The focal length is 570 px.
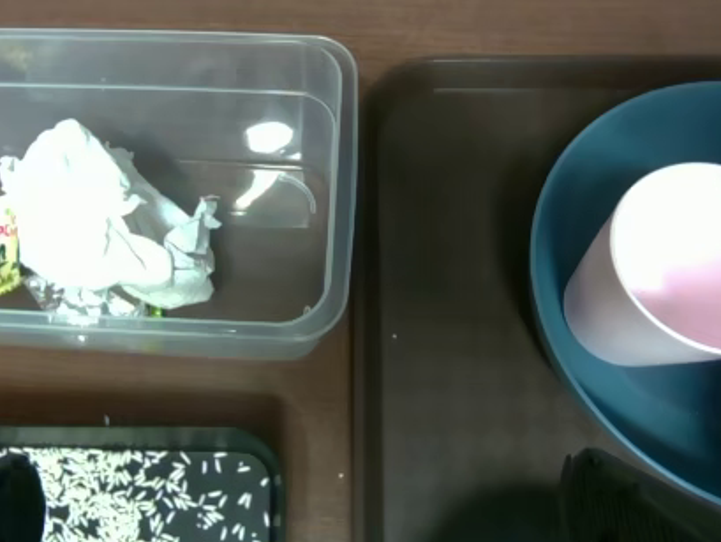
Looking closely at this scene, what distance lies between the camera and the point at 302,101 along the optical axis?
0.892ft

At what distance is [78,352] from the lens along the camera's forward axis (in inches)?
11.42

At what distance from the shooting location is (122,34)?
24.0 cm

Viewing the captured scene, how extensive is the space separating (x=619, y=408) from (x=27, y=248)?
0.960ft

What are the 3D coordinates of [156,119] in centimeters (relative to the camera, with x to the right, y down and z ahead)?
(-10.8, -8.0, 29.2)

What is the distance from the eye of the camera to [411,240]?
0.32 metres

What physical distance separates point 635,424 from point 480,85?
20.3 centimetres

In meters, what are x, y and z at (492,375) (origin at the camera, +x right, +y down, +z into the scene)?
(0.065, 0.052, 0.295)

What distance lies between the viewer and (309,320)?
0.20m

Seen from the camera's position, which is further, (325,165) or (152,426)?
(325,165)

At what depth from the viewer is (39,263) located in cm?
25.3

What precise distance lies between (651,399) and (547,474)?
0.207ft

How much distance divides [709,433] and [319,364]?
0.617 ft

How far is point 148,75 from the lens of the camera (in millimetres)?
260

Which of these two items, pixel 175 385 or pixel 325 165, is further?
pixel 325 165

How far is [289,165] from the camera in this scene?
32.6cm

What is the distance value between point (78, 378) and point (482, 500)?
0.21 meters

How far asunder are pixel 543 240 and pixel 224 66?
169 millimetres

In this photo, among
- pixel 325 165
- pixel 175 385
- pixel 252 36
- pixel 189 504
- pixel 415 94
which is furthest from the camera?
pixel 415 94

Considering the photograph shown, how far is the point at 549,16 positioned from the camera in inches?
14.78

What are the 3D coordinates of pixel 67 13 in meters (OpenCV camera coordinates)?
(-0.196, -0.173, 0.365)

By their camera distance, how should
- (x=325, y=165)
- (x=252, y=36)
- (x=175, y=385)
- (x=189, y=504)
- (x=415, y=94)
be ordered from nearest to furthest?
(x=252, y=36) → (x=189, y=504) → (x=175, y=385) → (x=325, y=165) → (x=415, y=94)
